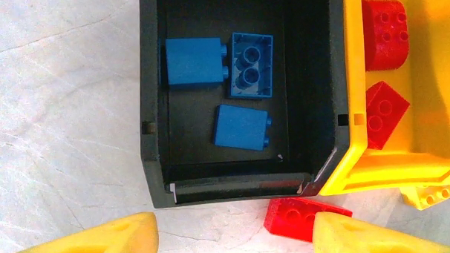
Which way should I jog the tool to line it up with the black bin @ <148, 87>, left or right? Format: JSON
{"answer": "left"}
What move in the plane normal to the approach direction makes the tool tip face the yellow-orange bin @ <353, 28> head-on? Use m. Format: JSON Use signs: + is left and down.
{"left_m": -0.072, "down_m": -0.044}
left or right for the stray red brick @ <304, 217>
Format: JSON
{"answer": "right"}
How far must the jaws travel forward to reach the level of the stray red brick @ <304, 217>? Use m. Format: JSON
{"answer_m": 0.102}
Tell me how much farther the gripper must advance to line up with the yellow-orange bin @ <353, 28>. Use m. Format: JSON
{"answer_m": 0.114}
Teleop check — nudging the hand 0.1 meters forward, would it still be short of the black bin @ <148, 87>? Format: JSON
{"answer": false}
